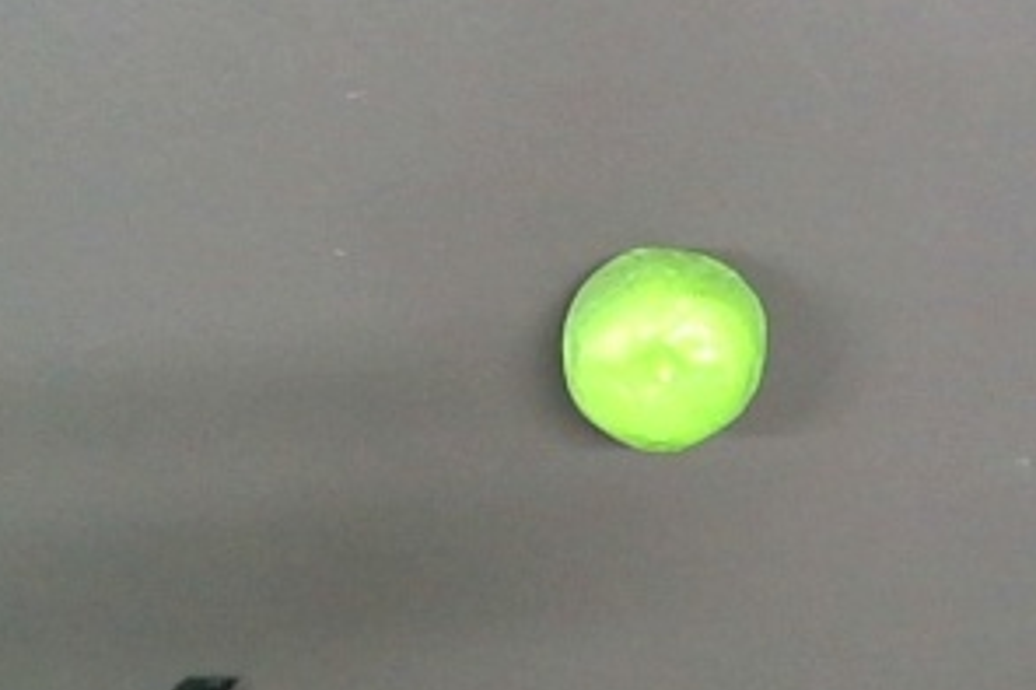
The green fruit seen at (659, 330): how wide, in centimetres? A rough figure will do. A grasp on the green fruit seen at (659, 330) requires a jaw opening of about 7 cm.
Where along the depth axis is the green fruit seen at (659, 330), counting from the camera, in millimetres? The green fruit seen at (659, 330) is at a depth of 479 mm.
